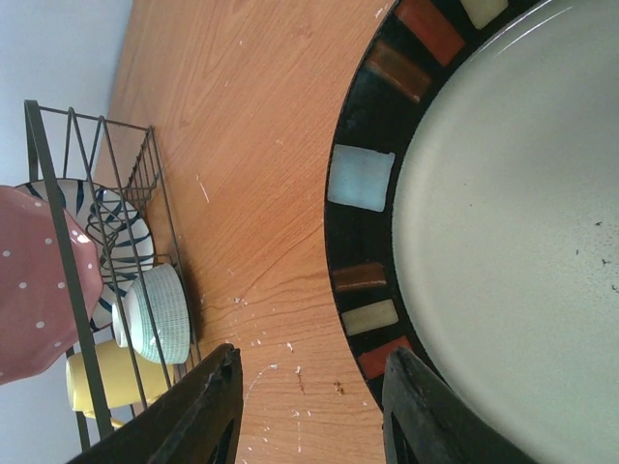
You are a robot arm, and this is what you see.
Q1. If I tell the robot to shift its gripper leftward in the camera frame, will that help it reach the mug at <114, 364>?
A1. yes

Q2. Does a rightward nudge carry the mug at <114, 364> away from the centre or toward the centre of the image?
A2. toward the centre

